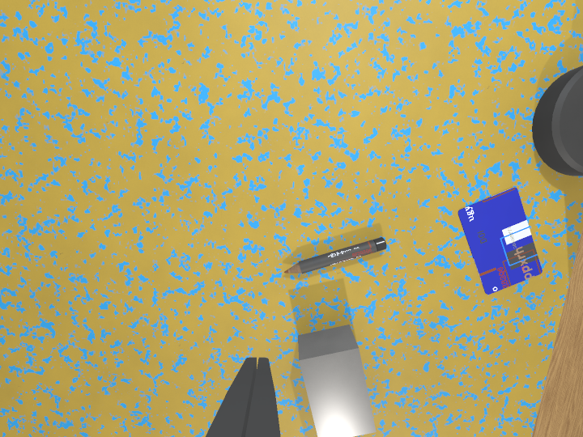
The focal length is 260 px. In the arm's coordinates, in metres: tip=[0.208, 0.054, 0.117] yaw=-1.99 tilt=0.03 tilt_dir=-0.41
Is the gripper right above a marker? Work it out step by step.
Marker: pixel (338, 256)
Spot straight below the gripper: (277, 251)
Gap right in the picture ~ 0.052 m
Gap up in the picture ~ 0.000 m
Picture right, in the arm's axes = (cos(yaw), sin(yaw)) = (cos(-1.99), sin(-1.99)) = (-0.407, -0.913)
Picture up, in the arm's axes = (-sin(yaw), cos(yaw)) = (0.913, -0.407)
Move = gap right * picture right + gap up * picture up = 0.052 * (-0.407, -0.913) + 0.000 * (0.913, -0.407) = (-0.021, -0.047) m
New position = tip + move = (0.208, 0.054) + (-0.021, -0.047) = (0.187, 0.007) m
Length of the move = sqrt((-0.021)**2 + (-0.047)**2) = 0.051 m
Lined up (within 0.02 m)? 0.051 >= 0.02, so no
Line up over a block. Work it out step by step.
Block: pixel (335, 383)
Spot straight below the gripper: (277, 251)
Gap right in the picture ~ 0.051 m
Gap up in the picture ~ -0.101 m
Picture right, in the arm's axes = (cos(yaw), sin(yaw)) = (cos(-1.99), sin(-1.99)) = (-0.407, -0.913)
Picture up, in the arm's axes = (-sin(yaw), cos(yaw)) = (0.913, -0.407)
Move = gap right * picture right + gap up * picture up = 0.051 * (-0.407, -0.913) + (-0.101) * (0.913, -0.407) = (-0.113, -0.005) m
New position = tip + move = (0.208, 0.054) + (-0.113, -0.005) = (0.095, 0.049) m
Length of the move = sqrt((-0.113)**2 + (-0.005)**2) = 0.113 m
Lined up before the move (within 0.02 m)? 0.113 >= 0.02, so no
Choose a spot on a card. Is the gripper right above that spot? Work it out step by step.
Card: pixel (500, 240)
Spot straight below the gripper: (277, 251)
Gap right in the picture ~ 0.199 m
Gap up in the picture ~ 0.014 m
Picture right, in the arm's axes = (cos(yaw), sin(yaw)) = (cos(-1.99), sin(-1.99)) = (-0.407, -0.913)
Picture up, in the arm's axes = (-sin(yaw), cos(yaw)) = (0.913, -0.407)
Move = gap right * picture right + gap up * picture up = 0.199 * (-0.407, -0.913) + 0.014 * (0.913, -0.407) = (-0.068, -0.187) m
New position = tip + move = (0.208, 0.054) + (-0.068, -0.187) = (0.140, -0.133) m
Length of the move = sqrt((-0.068)**2 + (-0.187)**2) = 0.199 m
Lined up (within 0.02 m)? 0.199 >= 0.02, so no
